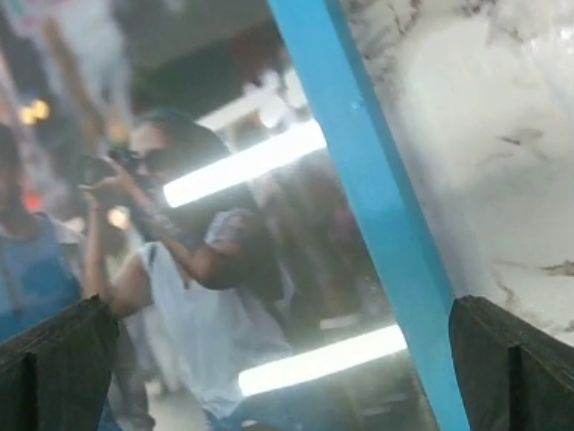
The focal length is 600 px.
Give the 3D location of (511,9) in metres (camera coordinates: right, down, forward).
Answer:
(0.077, -0.071, 0.203)

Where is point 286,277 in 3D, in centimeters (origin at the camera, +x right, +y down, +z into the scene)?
(0.0, 2.6, 24.5)

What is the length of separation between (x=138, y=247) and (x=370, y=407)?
0.125 m

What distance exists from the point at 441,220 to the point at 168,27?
0.135m

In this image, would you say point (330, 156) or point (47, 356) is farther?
point (330, 156)

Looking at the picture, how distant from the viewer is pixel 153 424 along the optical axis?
29.0 centimetres

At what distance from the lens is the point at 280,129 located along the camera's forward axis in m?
0.235

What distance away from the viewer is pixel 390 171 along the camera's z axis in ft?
0.704

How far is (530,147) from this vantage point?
20.9 centimetres

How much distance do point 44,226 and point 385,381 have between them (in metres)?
0.180

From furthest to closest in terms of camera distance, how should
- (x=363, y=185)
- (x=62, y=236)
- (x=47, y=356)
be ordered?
(x=62, y=236), (x=363, y=185), (x=47, y=356)

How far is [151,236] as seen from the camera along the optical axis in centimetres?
26.9

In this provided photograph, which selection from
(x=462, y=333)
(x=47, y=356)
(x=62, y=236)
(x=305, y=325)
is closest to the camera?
(x=47, y=356)

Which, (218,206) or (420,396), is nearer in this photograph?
(420,396)

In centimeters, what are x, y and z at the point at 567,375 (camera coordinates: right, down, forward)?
(4.3, 2.5, 8.9)

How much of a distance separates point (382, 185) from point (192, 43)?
0.097 meters

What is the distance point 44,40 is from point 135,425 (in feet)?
0.617

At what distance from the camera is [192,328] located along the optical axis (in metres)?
0.269

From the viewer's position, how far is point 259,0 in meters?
0.228

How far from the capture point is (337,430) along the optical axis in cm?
24.9

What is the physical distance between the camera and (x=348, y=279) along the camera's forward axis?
234 millimetres

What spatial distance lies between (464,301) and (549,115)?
100 mm

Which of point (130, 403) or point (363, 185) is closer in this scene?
point (363, 185)
